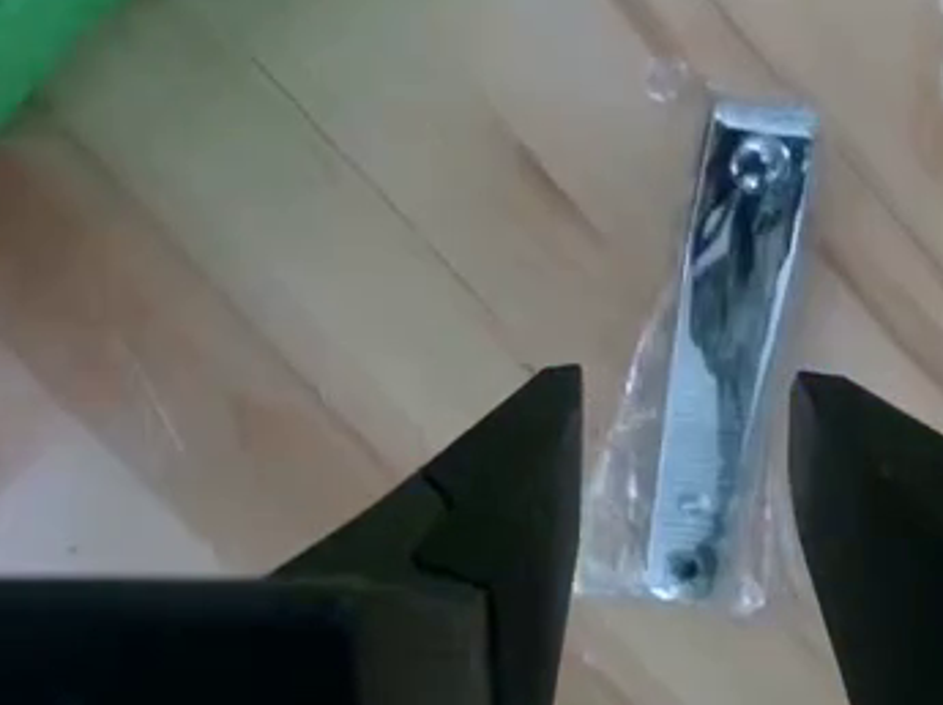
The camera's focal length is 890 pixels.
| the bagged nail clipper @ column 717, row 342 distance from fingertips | 28 mm. |
